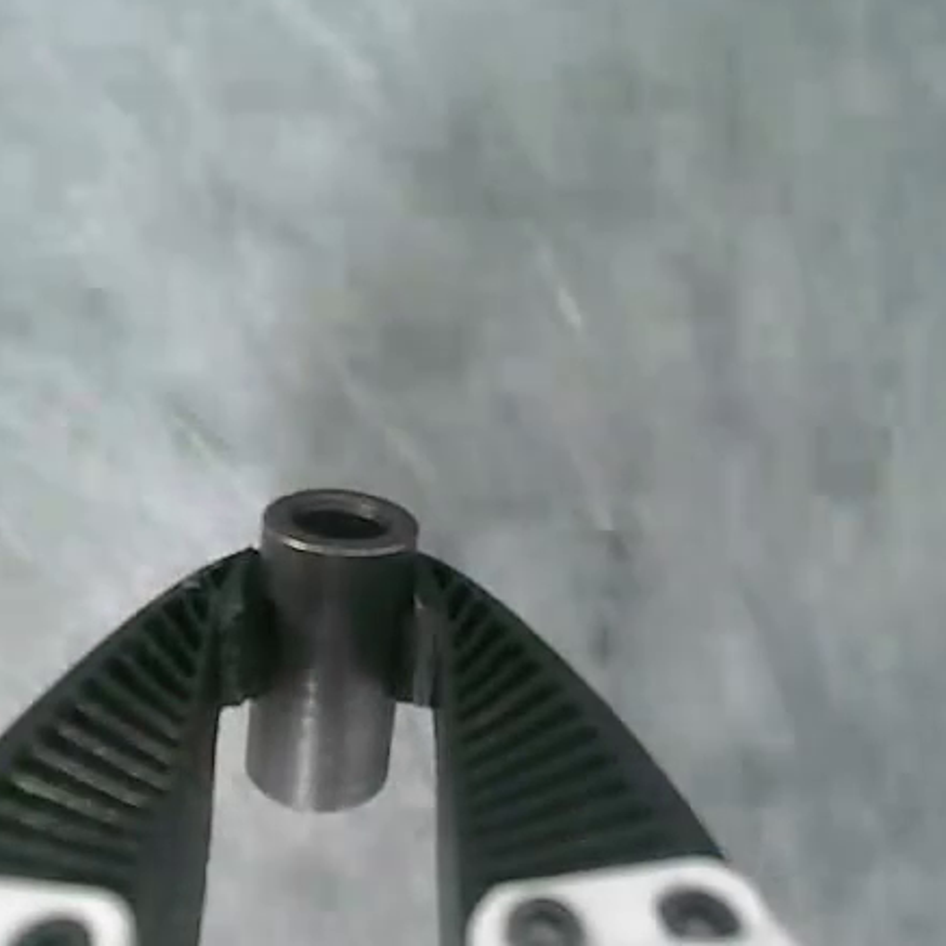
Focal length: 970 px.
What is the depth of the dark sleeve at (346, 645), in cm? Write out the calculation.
Actual size ≈ 3.9 cm
Opposite edges: (335, 809), (357, 492)
Size in pixels = √((357 - 335)² + (809 - 492)²) = 318 px
Depth = focal length · actual size / size in pixels = 970 · 3.9 / 318 = 11.9 cm
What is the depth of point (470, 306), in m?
0.13
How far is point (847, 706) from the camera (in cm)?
14.3
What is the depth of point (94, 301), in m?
0.14
